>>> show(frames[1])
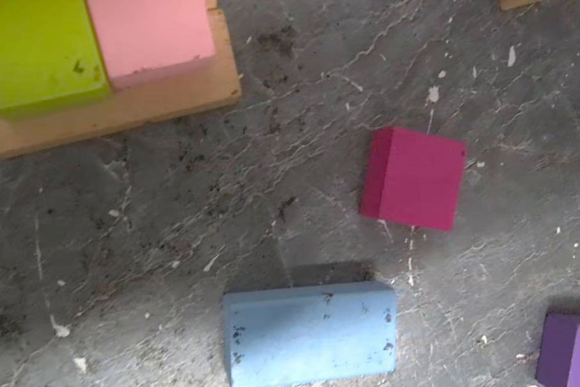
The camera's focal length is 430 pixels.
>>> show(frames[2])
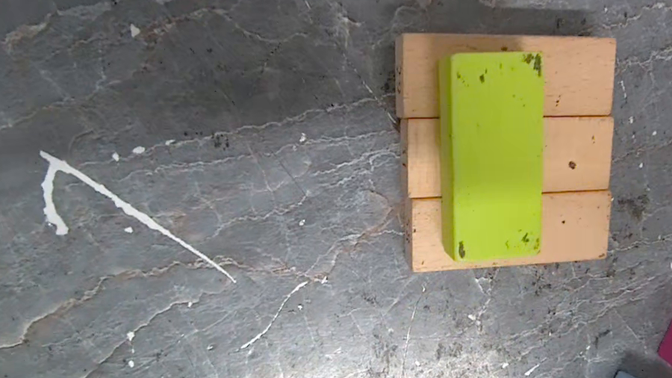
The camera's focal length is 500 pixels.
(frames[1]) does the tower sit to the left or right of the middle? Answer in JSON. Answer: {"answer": "left"}
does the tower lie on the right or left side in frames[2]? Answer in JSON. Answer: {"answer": "right"}
